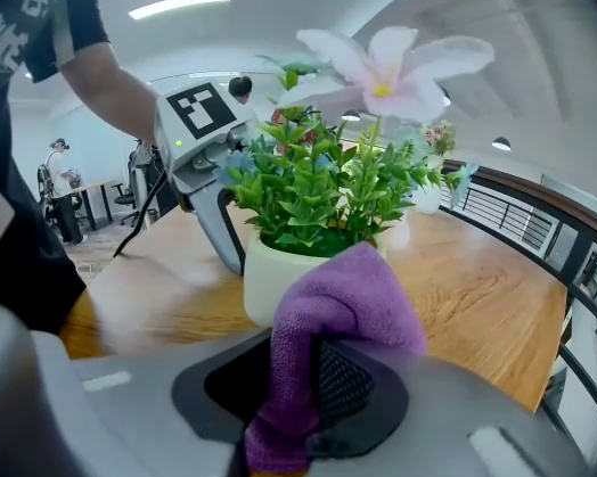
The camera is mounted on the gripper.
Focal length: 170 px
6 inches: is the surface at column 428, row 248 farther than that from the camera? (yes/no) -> Yes
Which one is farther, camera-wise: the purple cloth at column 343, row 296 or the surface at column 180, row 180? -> surface at column 180, row 180
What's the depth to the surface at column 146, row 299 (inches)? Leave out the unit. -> 6
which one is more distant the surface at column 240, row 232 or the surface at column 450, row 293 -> surface at column 240, row 232
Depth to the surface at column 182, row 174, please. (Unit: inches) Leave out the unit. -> 6
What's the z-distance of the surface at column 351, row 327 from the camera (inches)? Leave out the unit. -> 3
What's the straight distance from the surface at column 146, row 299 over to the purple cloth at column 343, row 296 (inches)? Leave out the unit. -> 8
